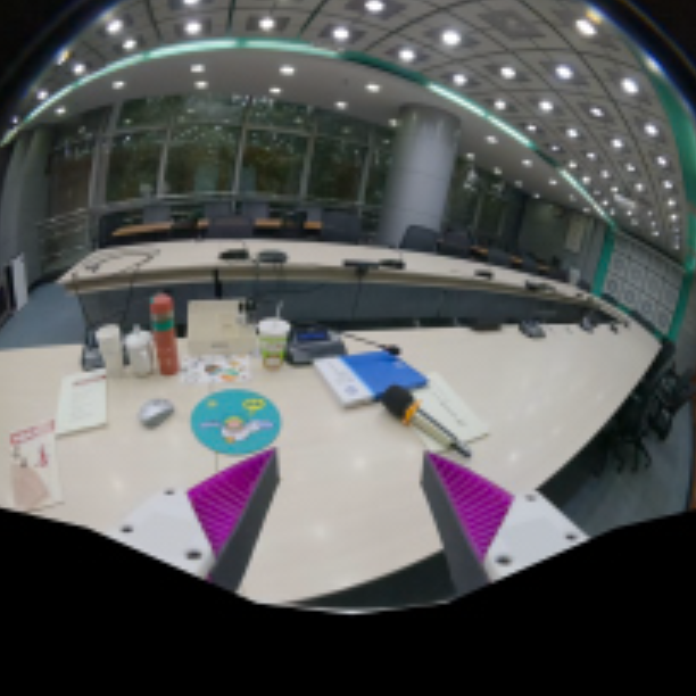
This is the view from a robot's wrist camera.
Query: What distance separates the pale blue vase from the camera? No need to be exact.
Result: Can't see any pale blue vase.
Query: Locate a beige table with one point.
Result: 346,458
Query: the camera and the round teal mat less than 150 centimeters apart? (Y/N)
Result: Y.
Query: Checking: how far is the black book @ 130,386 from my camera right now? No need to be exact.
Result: Can't see any black book.
